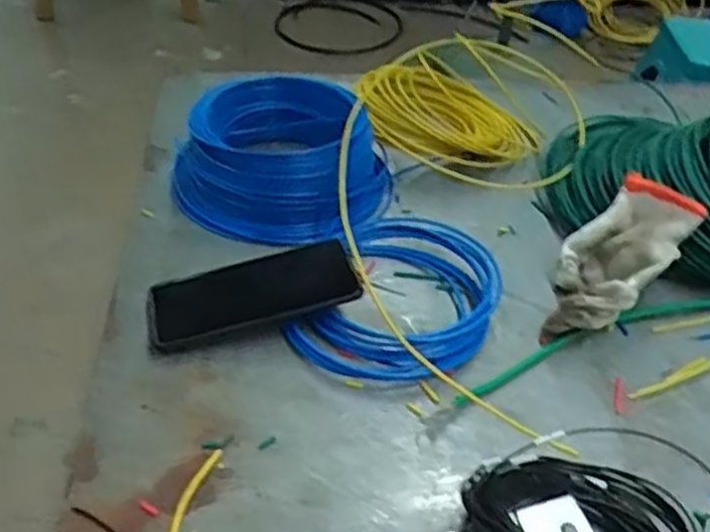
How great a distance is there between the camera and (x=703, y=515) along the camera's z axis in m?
0.49

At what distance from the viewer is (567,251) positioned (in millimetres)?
655

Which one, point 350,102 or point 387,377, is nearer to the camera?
point 387,377

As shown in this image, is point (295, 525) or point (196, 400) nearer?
point (295, 525)

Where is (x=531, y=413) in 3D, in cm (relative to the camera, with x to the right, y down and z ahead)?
(12.8, 10.7, 54.5)

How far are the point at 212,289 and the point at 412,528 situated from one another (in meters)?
0.25

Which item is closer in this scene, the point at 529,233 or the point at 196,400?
the point at 196,400

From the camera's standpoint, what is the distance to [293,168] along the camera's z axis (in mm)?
652

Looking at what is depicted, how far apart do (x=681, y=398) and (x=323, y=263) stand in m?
0.29

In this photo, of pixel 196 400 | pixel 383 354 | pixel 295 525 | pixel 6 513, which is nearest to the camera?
pixel 295 525

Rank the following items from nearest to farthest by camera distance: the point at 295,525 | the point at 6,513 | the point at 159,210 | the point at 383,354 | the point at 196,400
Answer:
the point at 295,525 → the point at 196,400 → the point at 383,354 → the point at 159,210 → the point at 6,513

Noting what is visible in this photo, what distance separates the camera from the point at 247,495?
0.47 meters

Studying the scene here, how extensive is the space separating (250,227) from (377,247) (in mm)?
115

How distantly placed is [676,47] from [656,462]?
1.49m

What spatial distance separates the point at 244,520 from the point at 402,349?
17.6 centimetres

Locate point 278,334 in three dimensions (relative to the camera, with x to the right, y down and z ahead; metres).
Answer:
(-0.058, 0.052, 0.564)

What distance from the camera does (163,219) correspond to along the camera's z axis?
68.1 centimetres

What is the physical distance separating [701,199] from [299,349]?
397 mm

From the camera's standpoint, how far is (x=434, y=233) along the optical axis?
66.0 centimetres

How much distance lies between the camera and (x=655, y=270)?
59.1cm

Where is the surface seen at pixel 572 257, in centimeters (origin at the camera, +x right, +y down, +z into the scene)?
(18.8, -0.7, 65.5)

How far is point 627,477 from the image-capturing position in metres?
0.50

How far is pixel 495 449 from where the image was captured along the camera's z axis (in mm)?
522
